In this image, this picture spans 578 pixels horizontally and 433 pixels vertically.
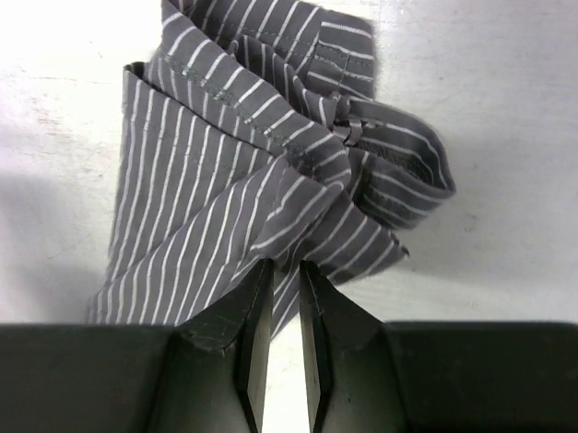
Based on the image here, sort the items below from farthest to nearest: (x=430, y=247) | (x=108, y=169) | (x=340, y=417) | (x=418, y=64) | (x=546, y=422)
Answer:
(x=108, y=169), (x=430, y=247), (x=418, y=64), (x=340, y=417), (x=546, y=422)

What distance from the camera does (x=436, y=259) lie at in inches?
5.71

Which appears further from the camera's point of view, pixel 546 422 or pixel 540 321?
pixel 540 321

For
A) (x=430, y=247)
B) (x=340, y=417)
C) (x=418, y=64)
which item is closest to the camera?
(x=340, y=417)

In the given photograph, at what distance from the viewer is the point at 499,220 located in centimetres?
13.1

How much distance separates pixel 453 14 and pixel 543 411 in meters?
0.11

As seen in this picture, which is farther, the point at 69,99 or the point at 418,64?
the point at 69,99

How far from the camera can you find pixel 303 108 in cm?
13.0

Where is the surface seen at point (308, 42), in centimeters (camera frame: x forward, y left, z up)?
(12.3, -0.7, 5.9)

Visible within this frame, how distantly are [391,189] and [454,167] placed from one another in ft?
0.07

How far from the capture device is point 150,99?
146 millimetres

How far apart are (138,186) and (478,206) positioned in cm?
14.5

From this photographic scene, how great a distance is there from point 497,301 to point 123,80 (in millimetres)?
176

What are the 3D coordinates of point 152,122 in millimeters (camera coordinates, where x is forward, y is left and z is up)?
(151, 57, 40)

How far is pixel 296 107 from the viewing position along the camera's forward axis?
13.1 cm

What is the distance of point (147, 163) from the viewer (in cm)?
16.2

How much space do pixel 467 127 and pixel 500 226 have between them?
1.55 inches

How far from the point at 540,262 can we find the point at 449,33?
0.09 m

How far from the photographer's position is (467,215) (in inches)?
5.24

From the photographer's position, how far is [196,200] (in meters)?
0.16

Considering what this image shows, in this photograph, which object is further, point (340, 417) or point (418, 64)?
point (418, 64)

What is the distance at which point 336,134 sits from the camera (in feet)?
0.42

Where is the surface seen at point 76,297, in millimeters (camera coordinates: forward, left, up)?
(230, 136, -52)
